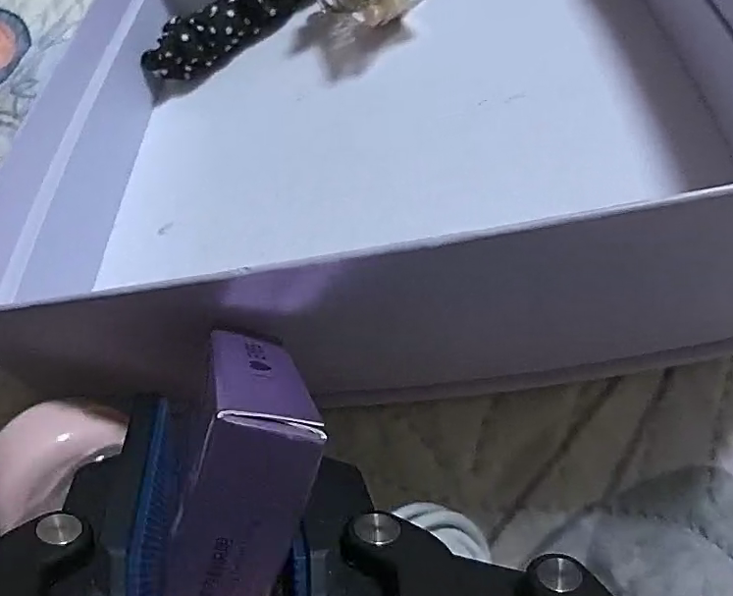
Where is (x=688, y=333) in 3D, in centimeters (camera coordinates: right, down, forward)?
(7.4, 0.9, 12.3)

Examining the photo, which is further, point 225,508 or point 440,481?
point 440,481

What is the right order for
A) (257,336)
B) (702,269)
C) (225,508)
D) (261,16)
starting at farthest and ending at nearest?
(261,16), (257,336), (702,269), (225,508)

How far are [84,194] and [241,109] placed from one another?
0.071 meters

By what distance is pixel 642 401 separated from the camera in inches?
5.36

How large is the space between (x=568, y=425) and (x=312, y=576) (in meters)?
0.083

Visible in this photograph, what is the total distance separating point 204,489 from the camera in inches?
2.95

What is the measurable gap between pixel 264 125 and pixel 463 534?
0.521 ft

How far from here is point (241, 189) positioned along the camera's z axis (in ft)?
0.664

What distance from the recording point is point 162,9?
0.867ft

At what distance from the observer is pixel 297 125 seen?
0.211 meters

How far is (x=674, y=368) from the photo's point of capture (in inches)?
5.43

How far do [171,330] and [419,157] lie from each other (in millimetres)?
98

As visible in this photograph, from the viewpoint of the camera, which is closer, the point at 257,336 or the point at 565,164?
the point at 257,336

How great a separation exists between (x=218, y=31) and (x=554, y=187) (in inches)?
6.27

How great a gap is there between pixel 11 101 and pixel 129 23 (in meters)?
0.084

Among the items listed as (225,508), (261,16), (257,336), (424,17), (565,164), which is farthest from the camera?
(261,16)

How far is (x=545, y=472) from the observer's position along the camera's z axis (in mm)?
136

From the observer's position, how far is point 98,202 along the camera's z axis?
0.205 meters

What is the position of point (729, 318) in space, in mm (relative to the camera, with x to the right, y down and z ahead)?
(83, 6, 118)

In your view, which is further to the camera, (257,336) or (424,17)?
(424,17)

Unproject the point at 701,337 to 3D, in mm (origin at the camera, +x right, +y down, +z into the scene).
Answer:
(79, 10, 125)

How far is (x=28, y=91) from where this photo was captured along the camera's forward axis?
0.857 feet
